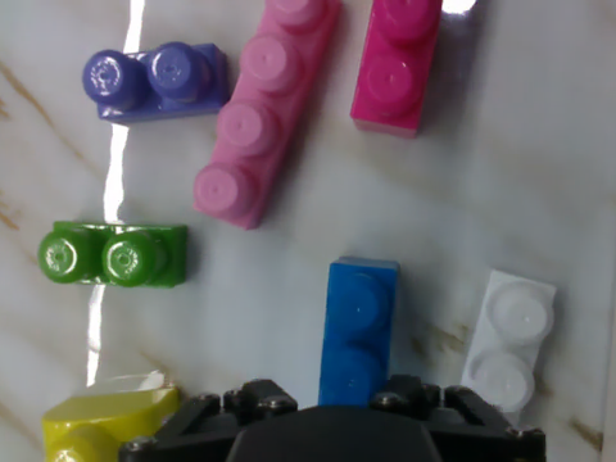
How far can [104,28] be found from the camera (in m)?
0.316

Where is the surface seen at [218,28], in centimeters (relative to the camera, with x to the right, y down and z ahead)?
(-4.7, -10.6, 30.7)

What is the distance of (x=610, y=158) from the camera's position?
0.282 metres

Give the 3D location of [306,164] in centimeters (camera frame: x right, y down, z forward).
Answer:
(-0.1, -3.5, 30.4)

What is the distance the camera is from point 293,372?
30.9 cm

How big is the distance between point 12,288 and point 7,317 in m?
0.017

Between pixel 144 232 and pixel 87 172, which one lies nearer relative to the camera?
pixel 144 232

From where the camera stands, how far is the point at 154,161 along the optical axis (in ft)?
1.035

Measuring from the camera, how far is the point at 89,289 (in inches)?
12.72

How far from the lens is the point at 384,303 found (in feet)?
0.818

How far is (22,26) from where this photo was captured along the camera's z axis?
0.322 m

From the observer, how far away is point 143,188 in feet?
1.040

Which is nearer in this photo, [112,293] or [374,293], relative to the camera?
[374,293]

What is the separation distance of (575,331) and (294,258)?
0.148 meters

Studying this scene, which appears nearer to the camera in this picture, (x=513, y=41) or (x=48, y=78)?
(x=513, y=41)

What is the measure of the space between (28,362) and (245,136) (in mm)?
179

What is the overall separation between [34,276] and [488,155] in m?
0.252

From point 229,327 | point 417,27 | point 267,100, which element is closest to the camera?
point 417,27

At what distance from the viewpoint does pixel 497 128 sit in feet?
0.948

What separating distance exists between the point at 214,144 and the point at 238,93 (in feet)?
0.124

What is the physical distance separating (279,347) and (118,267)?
9.1 centimetres

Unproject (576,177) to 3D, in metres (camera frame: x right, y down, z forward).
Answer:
(0.135, -0.027, 0.284)

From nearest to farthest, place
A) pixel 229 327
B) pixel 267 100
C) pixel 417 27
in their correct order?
1. pixel 417 27
2. pixel 267 100
3. pixel 229 327
